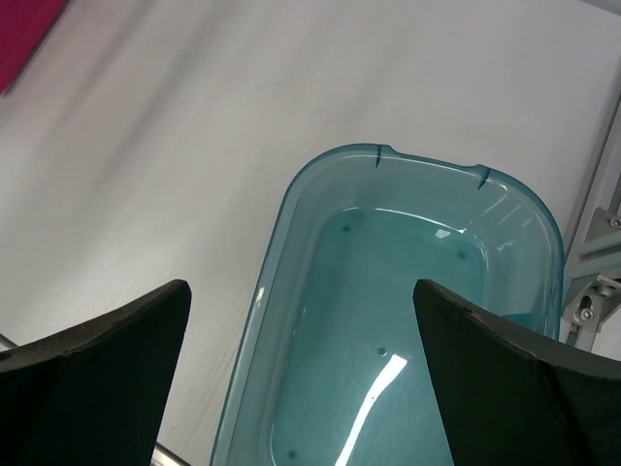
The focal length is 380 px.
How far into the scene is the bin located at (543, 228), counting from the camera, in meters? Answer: Approx. 0.334 m
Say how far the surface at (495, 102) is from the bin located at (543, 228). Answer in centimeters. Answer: Approx. 19.9 cm
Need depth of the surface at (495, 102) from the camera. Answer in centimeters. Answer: Approx. 45.7 cm
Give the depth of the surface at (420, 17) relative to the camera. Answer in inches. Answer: Approx. 19.2 in
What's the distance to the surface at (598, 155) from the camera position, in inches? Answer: Approx. 16.6 in
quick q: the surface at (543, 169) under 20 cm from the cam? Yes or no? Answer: No
